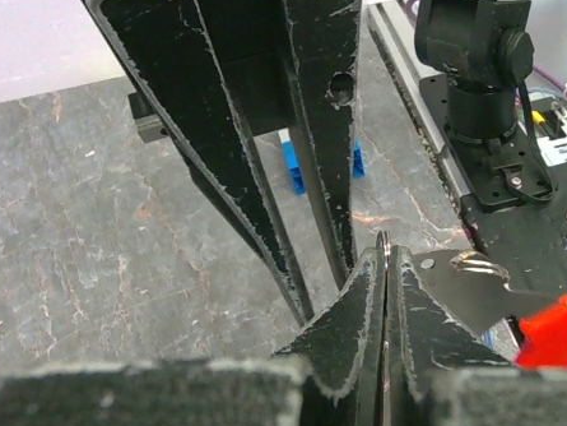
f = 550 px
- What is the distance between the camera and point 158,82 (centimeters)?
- roughly 13.9cm
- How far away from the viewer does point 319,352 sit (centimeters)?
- roughly 8.1cm
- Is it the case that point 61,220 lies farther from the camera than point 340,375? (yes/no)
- yes
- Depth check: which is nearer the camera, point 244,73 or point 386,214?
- point 244,73
